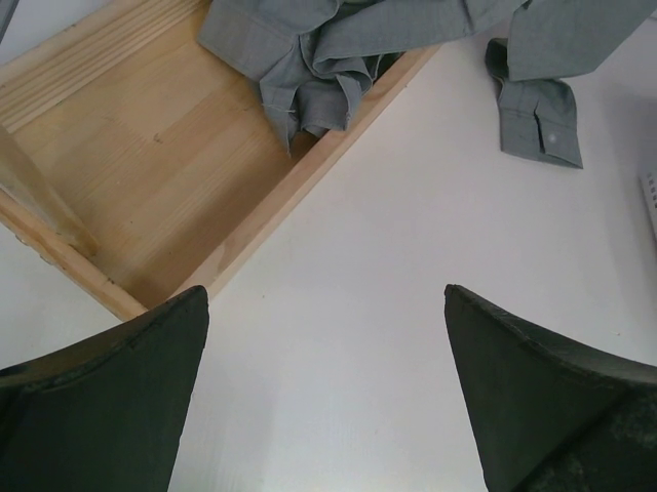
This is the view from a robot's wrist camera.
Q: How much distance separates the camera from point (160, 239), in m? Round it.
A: It's about 0.34 m away.
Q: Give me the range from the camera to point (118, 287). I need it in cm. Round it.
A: It's 28 cm away.
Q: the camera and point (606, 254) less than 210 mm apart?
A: No
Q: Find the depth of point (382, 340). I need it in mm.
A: Looks like 365 mm.
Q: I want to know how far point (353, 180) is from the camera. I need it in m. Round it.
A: It's roughly 0.41 m from the lens.
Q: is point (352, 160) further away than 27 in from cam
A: No
